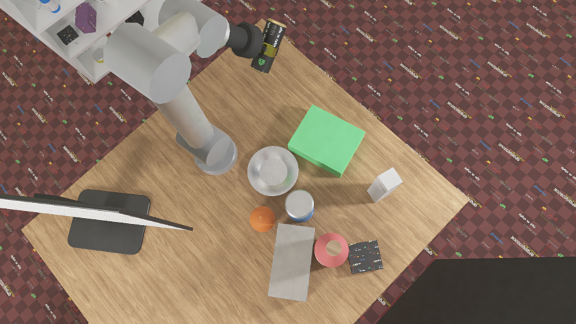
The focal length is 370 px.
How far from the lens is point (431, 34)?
2159 mm

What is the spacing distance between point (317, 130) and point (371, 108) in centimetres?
110.4

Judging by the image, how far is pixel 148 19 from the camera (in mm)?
2304

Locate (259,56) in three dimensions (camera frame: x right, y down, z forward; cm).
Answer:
(-7.4, -27.1, 96.4)

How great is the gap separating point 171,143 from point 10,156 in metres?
1.607

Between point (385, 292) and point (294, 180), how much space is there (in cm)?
106.0

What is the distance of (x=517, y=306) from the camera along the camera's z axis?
87.9 cm

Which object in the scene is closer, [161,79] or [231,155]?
[161,79]

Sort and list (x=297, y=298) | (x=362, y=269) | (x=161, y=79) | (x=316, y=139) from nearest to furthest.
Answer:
(x=161, y=79), (x=297, y=298), (x=362, y=269), (x=316, y=139)

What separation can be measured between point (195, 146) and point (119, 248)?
1.294ft

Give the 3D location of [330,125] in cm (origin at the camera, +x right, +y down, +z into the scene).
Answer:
(12.0, -10.2, 105.3)

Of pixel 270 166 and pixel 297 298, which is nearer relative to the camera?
pixel 297 298

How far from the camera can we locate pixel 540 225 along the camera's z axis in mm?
1849

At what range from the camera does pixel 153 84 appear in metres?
0.589

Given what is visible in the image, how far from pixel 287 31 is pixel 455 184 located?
1.279 meters

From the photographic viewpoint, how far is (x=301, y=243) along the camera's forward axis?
0.946m

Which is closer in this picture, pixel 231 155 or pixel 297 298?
pixel 297 298

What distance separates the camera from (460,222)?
1.879 m

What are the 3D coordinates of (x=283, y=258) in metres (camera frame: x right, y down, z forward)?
(-0.011, 0.243, 0.940)

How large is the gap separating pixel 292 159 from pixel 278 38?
1.100 ft

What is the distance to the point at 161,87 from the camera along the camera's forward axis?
0.609 m

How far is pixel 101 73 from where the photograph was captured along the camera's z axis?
2229 mm

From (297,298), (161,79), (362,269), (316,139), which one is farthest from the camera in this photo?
(316,139)
